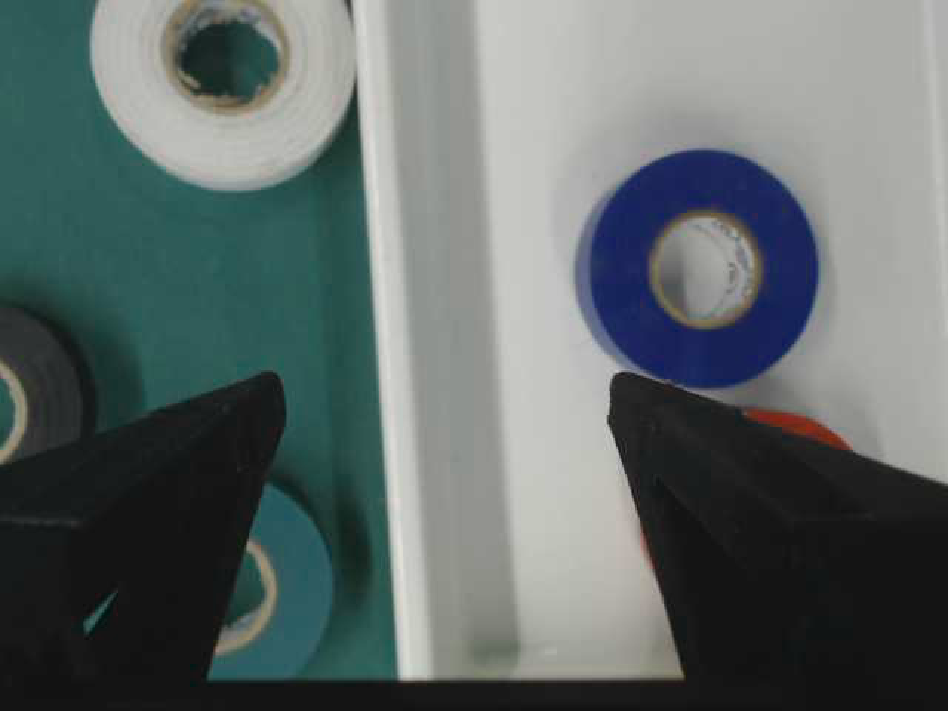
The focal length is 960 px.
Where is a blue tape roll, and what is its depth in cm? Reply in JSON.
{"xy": [692, 181], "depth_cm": 29.7}
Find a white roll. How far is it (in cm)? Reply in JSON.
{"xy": [222, 144], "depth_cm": 27.8}
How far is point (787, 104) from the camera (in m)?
0.324
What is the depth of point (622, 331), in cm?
29.7
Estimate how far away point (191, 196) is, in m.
0.295
